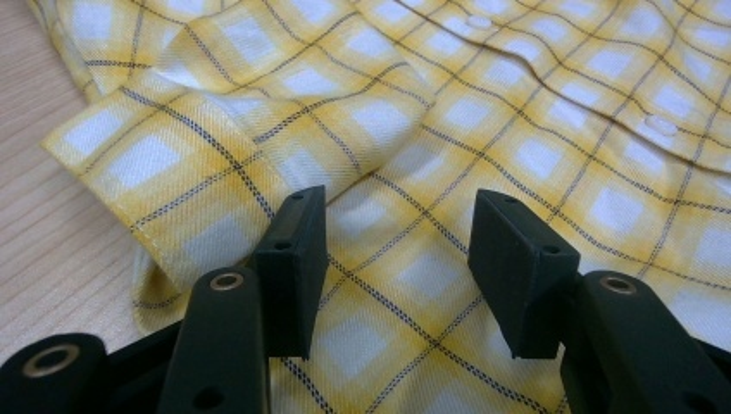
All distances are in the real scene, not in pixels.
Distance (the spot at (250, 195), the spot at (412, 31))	111 mm.
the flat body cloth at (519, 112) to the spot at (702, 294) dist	78 mm.
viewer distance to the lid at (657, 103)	Not in frame.
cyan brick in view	No.
